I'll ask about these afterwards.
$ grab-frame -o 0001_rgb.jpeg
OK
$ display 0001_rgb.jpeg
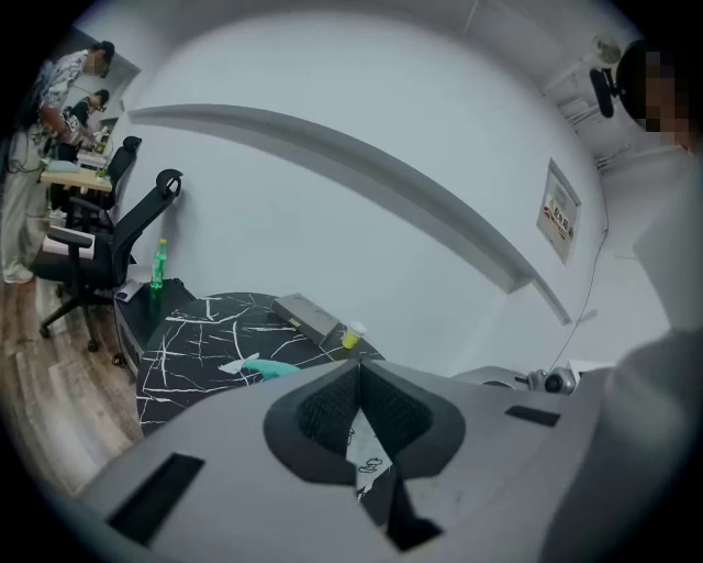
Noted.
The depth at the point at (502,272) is seventy-six centimetres.
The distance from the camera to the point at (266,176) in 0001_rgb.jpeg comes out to seventy-two centimetres.
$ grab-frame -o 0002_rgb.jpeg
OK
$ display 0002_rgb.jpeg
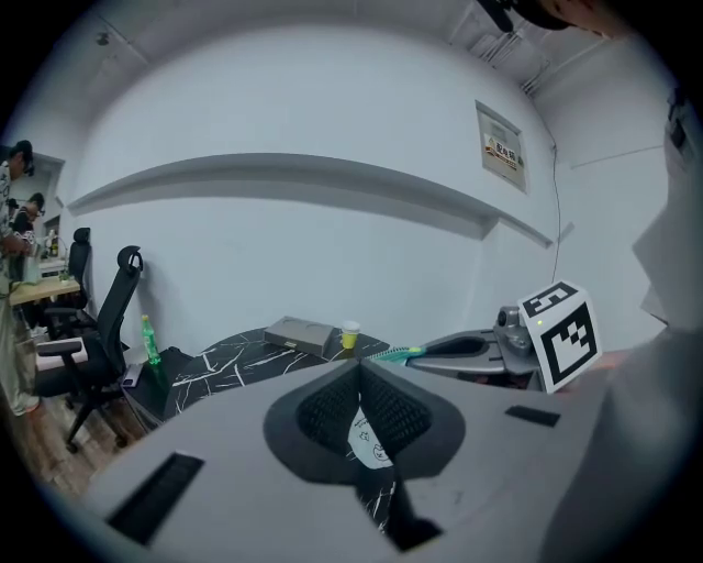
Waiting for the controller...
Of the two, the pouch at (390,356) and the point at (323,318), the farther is the point at (323,318).
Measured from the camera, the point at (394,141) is fifty-eight centimetres away.
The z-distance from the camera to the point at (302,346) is fifty-six centimetres.
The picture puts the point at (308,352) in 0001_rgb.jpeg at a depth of fifty centimetres.
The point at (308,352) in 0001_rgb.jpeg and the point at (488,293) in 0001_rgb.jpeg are ninety-five centimetres apart.
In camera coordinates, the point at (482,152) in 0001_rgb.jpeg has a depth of fifty-two centimetres.
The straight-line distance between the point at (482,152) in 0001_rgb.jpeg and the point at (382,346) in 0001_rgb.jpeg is one hundred seven centimetres.
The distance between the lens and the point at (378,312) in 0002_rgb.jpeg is eighty-three centimetres.
